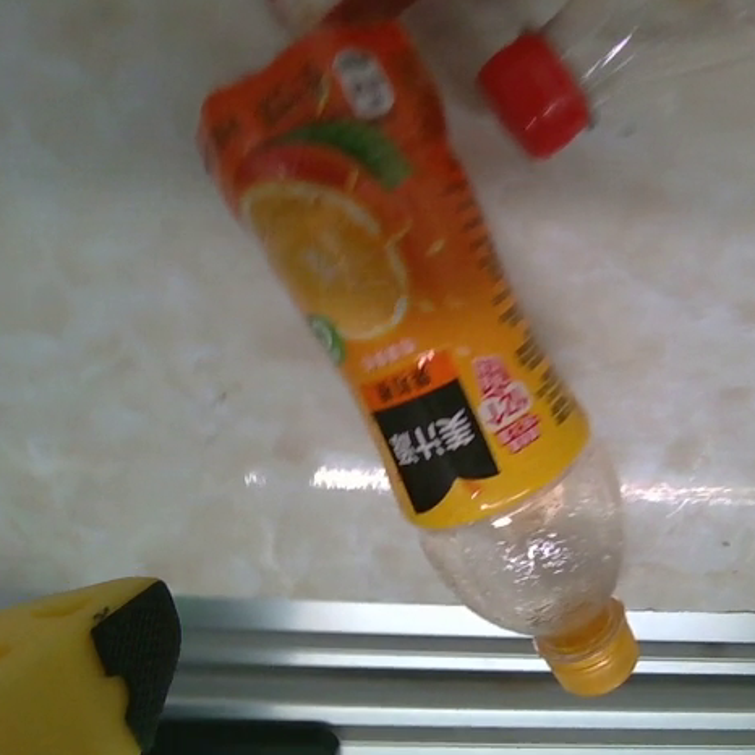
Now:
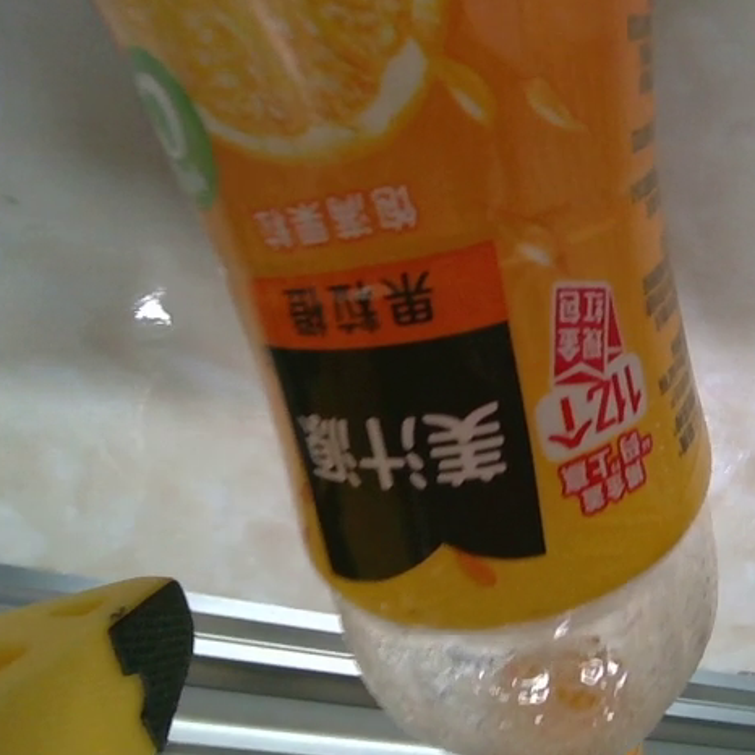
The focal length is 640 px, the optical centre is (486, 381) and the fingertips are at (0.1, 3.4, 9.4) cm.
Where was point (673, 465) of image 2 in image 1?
[553, 429]
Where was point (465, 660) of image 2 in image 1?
[482, 539]
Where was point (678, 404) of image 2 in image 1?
[552, 401]
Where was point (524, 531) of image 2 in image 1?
[487, 463]
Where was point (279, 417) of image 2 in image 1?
[380, 444]
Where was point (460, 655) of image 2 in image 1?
[479, 536]
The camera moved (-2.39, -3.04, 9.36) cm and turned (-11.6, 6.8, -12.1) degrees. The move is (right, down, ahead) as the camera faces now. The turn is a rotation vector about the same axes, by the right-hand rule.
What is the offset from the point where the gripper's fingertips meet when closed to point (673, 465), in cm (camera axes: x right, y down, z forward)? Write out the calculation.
Match in image 1: (553, 429)
Lens distortion: small
Without the rotation = (553, 429) rotated by (11.6, -6.8, 12.1) degrees = (479, 305)
Disparity in x = 479 - 673 = -194 px
Pixels from centre = 479 - 486 = -7 px
Depth = (focal length * move right - pixels from centre * move ahead) / disparity = (640 * (-2.39) - (-7) * 9.36) / (-194) = (-1529.6 - (-65.52)) / (-194) = -1464.08 / (-194) = 7.5 cm
Right of the camera = (x - centre x) * depth / focal length = (673 - 486) * 7.5 / 640 = 2.2 cm
Down from the camera = (y - centre y) * depth / focal length = (465 - 381) * 7.5 / 640 = 1.0 cm
From the fingertips = (right, down, depth) - fingertips = (2.2, 1.0, 7.5) - (0.1, 3.4, 9.4) = (2.1, -2.4, -1.9) cm
Between the fingers? no
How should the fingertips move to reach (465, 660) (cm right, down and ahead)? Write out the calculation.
Match in image 1: (482, 539)
Lens distortion: small
Without the rotation = (482, 539) rotated by (11.6, -6.8, 12.1) degrees = (388, 396)
Disparity in y = 396 - 660 = -264 px
Pixels from centre = 396 - 381 = 15 px
Depth = (focal length * move down - pixels from centre * move ahead) / disparity = (640 * (-3.04) - 15 * 9.36) / (-264) = (-1945.6 - 140.4) / (-264) = -2086 / (-264) = 7.9 cm
Right of the camera = (x - centre x) * depth / focal length = (465 - 486) * 7.9 / 640 = -0.3 cm
Down from the camera = (y - centre y) * depth / focal length = (660 - 381) * 7.9 / 640 = 3.4 cm
From the fingertips = (right, down, depth) - fingertips = (-0.3, 3.4, 7.9) - (0.1, 3.4, 9.4) = (-0.4, 0.0, -1.5) cm
Between the fingers? yes
